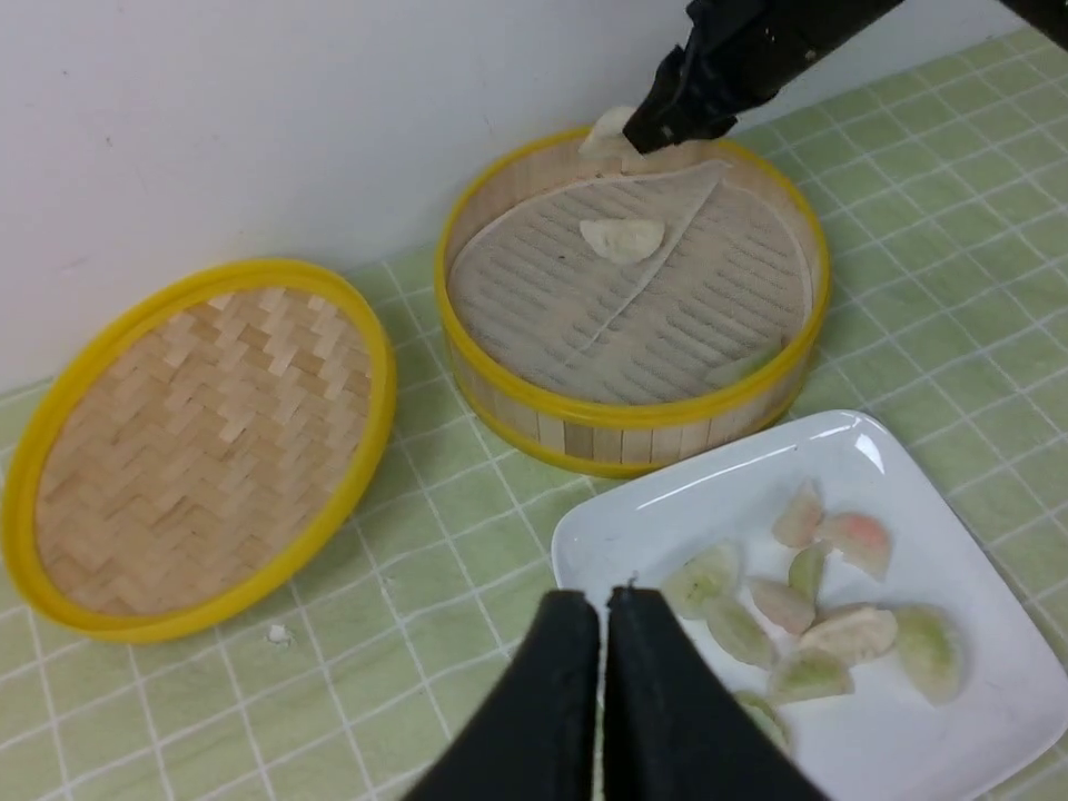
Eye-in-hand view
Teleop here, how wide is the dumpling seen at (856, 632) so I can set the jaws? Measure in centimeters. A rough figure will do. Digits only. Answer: 4
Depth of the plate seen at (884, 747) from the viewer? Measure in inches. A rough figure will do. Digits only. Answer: 21
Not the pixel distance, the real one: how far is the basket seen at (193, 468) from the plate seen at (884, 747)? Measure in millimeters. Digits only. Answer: 439
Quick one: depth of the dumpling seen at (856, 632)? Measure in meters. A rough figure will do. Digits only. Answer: 0.55
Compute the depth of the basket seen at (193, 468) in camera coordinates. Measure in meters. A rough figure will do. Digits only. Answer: 0.63
